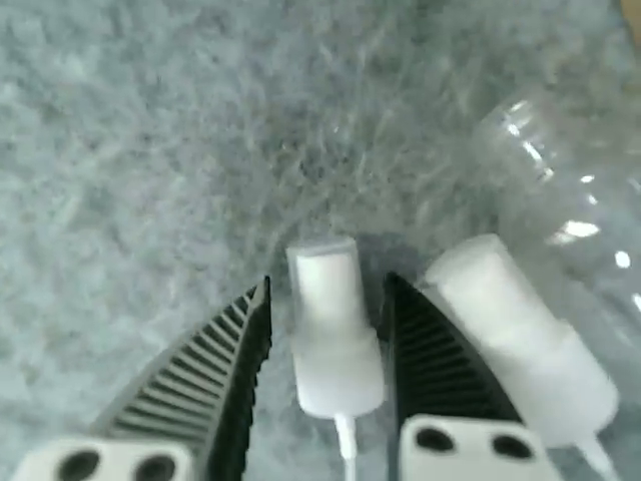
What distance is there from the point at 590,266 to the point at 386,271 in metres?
0.053

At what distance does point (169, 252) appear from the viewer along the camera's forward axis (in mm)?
131

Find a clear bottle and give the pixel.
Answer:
(560, 190)

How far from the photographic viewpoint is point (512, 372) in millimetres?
104

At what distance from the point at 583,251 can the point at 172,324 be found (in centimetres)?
11.6

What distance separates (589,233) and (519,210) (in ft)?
0.061

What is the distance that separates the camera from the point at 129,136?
127 mm

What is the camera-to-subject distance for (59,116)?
12.8 cm

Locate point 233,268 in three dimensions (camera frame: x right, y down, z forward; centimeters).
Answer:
(-2.5, 0.7, 13.0)

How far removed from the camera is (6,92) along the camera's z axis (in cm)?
12.9

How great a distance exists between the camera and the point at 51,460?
69 millimetres

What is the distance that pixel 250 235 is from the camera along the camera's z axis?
0.420ft

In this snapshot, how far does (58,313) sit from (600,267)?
6.06 inches

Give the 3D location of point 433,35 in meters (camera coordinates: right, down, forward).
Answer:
(0.029, -0.053, 0.117)

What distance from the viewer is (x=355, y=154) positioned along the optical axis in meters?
0.123
